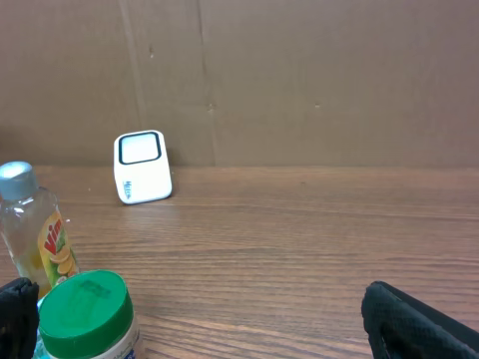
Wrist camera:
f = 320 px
How far to the side of the end effector does the jar at <88, 314> lie?
Answer: Left: 8.6 centimeters.
Is the bottle at <31, 234> less than 20 centimeters from the gripper's fingertips?
Answer: No.
would 6.7 centimeters of forward travel leave the gripper short of the jar at <88, 314>
Answer: Yes.
